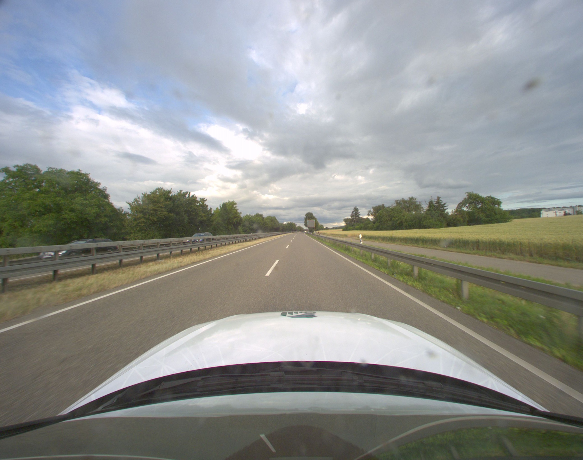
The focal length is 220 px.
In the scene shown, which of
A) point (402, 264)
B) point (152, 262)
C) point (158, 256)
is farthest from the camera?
point (158, 256)

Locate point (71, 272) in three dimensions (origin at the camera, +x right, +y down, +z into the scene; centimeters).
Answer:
(-908, 176, 882)

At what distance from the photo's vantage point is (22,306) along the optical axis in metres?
4.44

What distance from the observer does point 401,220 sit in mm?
74674

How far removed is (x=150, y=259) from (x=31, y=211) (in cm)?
1990

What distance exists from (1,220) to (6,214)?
24.5 ft

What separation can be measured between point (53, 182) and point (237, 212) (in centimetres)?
4151

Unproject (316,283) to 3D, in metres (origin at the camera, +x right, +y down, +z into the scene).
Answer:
(0.61, 1.56, 6.33)

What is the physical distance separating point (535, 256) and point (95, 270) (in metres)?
20.5

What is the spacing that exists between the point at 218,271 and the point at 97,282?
141 inches

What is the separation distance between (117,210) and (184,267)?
27.7 metres

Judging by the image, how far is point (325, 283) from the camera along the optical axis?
6.25 metres

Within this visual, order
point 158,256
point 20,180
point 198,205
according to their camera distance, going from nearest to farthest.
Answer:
point 158,256, point 20,180, point 198,205

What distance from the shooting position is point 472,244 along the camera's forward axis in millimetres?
15744

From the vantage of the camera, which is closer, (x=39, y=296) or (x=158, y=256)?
(x=39, y=296)

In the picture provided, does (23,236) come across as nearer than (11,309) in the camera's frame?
No

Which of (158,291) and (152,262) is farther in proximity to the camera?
(152,262)

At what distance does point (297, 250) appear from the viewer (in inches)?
663

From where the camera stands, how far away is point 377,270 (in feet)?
26.6

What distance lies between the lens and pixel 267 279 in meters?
6.96

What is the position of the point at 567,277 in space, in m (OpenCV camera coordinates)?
(9.67, 1.71, 7.77)

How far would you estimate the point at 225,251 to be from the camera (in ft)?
51.8

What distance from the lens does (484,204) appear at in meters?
64.7
